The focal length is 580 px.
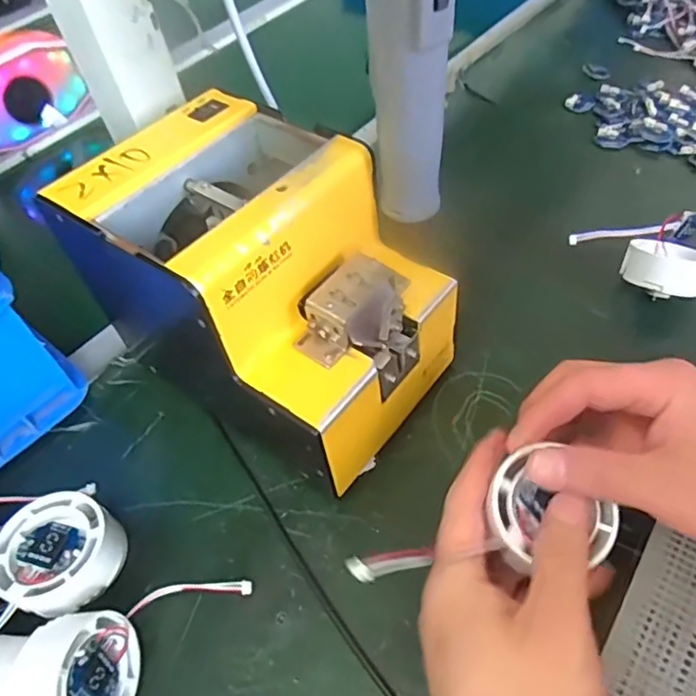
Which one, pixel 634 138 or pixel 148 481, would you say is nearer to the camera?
pixel 148 481

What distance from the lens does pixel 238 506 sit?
34.4cm

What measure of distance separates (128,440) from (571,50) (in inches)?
23.31

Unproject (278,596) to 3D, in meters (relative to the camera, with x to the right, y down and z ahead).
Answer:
(-0.036, 0.131, 0.307)

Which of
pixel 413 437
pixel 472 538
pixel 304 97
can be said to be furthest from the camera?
pixel 304 97

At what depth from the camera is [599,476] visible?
0.235m

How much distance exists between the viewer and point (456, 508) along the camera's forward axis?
0.245 m

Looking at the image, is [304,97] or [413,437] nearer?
[413,437]

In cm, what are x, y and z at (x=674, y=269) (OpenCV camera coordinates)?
(21.3, -5.1, 36.3)

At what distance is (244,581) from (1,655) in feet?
0.357

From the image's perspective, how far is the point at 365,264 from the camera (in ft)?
0.993

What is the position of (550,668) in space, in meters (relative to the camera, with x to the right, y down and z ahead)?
(0.070, 0.111, 0.197)

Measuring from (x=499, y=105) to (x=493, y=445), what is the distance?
0.438 metres

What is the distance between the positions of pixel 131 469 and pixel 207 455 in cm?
4.8

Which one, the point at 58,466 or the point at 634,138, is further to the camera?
the point at 634,138

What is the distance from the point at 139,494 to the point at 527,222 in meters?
0.391

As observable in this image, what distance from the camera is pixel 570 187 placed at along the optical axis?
1.728 ft

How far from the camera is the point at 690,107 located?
20.46 inches

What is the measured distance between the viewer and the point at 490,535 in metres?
0.238

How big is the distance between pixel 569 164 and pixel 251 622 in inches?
18.49

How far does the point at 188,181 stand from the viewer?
0.325m

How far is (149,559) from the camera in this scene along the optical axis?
1.090 feet

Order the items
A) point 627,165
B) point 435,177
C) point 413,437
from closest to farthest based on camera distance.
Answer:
point 435,177 → point 413,437 → point 627,165
